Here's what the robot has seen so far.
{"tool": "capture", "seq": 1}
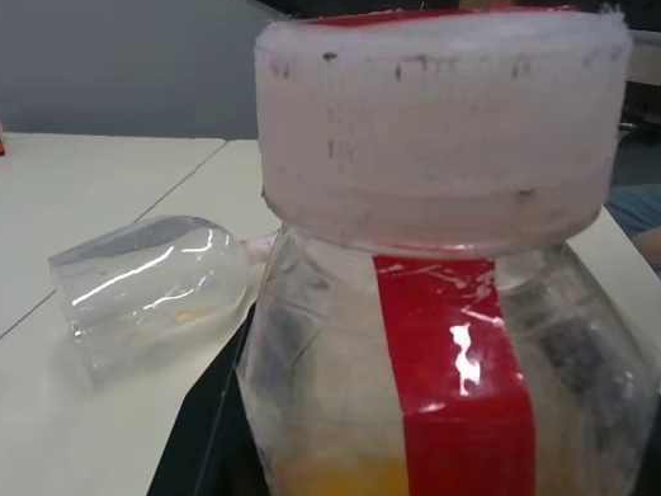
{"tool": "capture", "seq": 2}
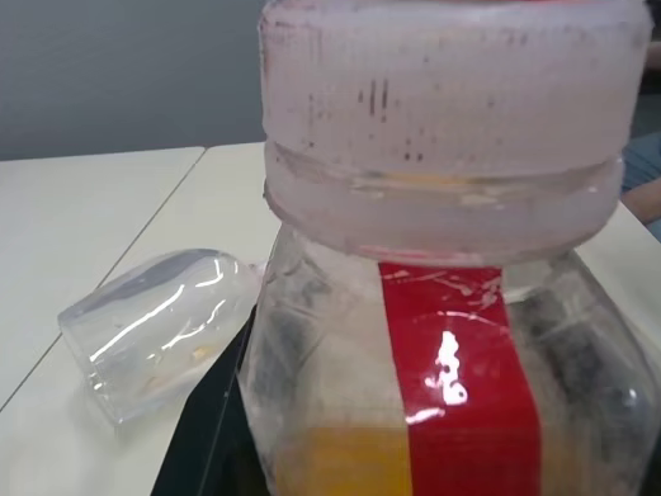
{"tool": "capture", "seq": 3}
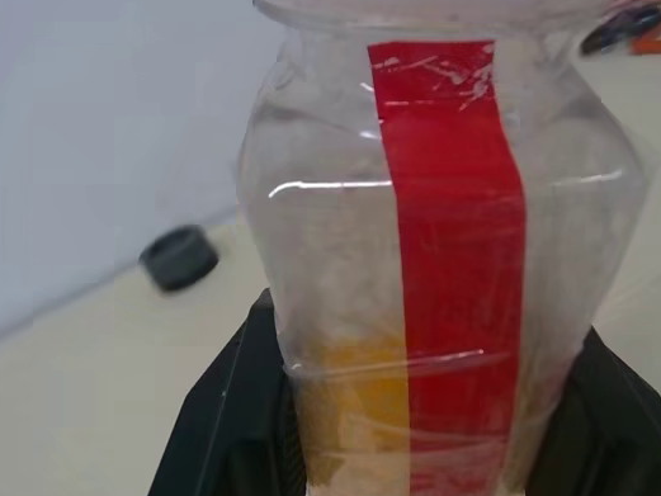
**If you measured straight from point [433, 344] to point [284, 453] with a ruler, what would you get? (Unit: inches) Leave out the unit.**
0.9

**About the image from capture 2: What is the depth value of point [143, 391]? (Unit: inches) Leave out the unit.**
9.7

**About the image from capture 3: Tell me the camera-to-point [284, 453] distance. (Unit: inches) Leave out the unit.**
2.5

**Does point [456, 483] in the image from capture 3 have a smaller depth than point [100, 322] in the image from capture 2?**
yes

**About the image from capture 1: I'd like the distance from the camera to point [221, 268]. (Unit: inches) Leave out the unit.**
10.8

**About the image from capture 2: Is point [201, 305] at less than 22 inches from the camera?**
yes

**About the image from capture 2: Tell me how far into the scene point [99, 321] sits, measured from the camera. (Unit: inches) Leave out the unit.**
9.3

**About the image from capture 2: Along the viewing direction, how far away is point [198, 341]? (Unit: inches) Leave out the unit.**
10.1

